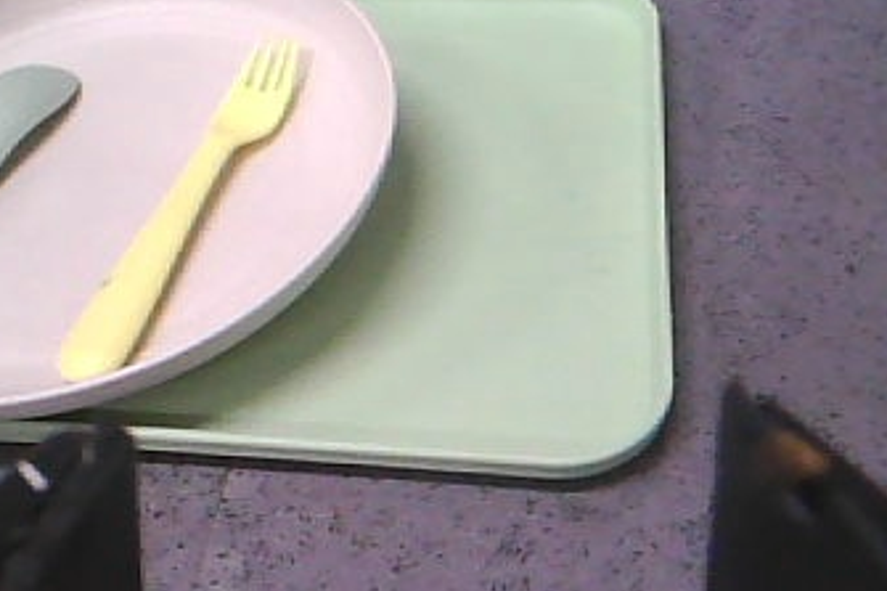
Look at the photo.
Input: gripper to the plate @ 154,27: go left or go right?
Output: Hmm, left.
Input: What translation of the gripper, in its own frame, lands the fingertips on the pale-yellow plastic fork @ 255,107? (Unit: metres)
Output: It's 0.058 m to the left, 0.087 m down and 0.379 m forward in the gripper's frame.
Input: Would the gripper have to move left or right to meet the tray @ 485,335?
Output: I'm going with right.
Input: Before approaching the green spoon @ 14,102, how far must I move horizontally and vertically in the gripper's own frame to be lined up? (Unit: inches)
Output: Aligning the claw with the green spoon @ 14,102 in the tool frame takes 6.0 in to the left and 3.5 in down.
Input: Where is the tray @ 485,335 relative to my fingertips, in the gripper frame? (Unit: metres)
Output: The hand-frame displacement from the fingertips to the tray @ 485,335 is 0.025 m to the right, 0.124 m down and 0.264 m forward.
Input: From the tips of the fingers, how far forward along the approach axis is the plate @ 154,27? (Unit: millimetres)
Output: 422 mm in the pointing direction.
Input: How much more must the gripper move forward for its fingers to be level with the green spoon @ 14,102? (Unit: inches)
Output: Approx. 15.2 in.
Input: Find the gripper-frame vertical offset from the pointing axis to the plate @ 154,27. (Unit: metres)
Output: The up/down offset of the plate @ 154,27 from the tool axis, in the gripper's own frame, is 0.067 m down.
